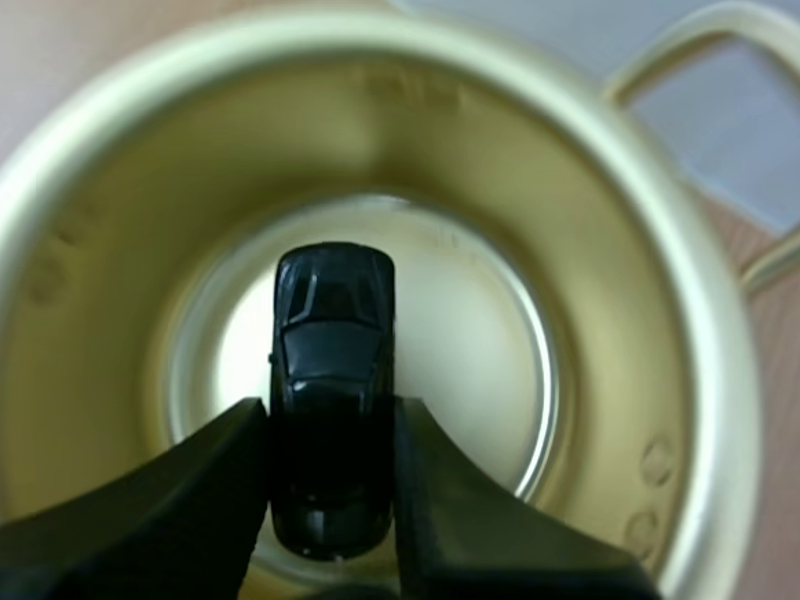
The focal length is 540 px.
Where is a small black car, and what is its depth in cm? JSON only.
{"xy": [331, 386], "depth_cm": 10.6}
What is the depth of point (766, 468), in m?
0.16
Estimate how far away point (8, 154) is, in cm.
19.3
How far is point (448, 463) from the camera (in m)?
0.08
